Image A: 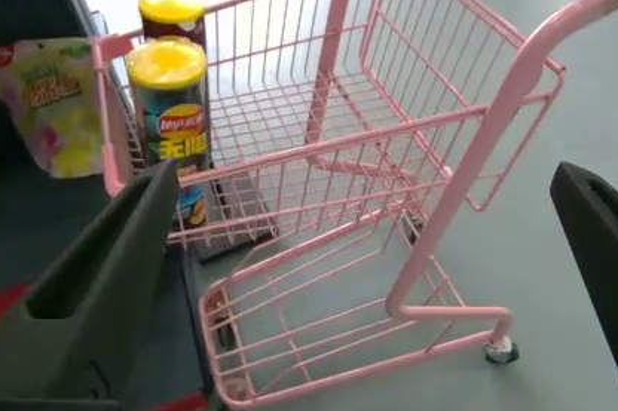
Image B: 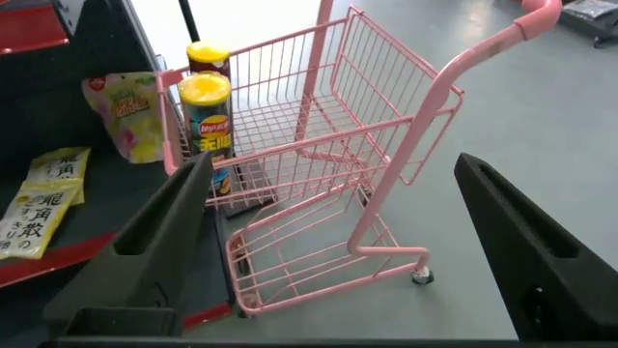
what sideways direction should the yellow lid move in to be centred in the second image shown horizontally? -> right
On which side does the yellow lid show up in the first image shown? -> left
